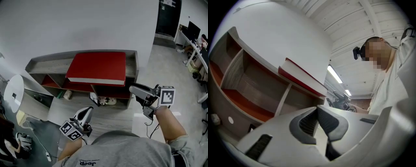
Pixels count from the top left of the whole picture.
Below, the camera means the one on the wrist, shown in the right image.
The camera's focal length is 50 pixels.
The spot at column 358, row 94 lies at a distance from the book located at column 302, row 77 of about 497.3 centimetres.
The spot at column 332, row 49 lies at a distance from the spot at column 312, row 101 of about 164.4 centimetres.
The spot at column 288, row 52 lies at a distance from the spot at column 322, row 99 of about 44.9 centimetres.
The spot at column 295, row 77 lies at a distance from the spot at column 336, row 40 of about 160.8 centimetres.
Of the spot at column 295, row 77 and the spot at column 322, row 99, the camera is closer to the spot at column 295, row 77.
The camera is separated from the book located at column 302, row 77 by 19.4 centimetres.
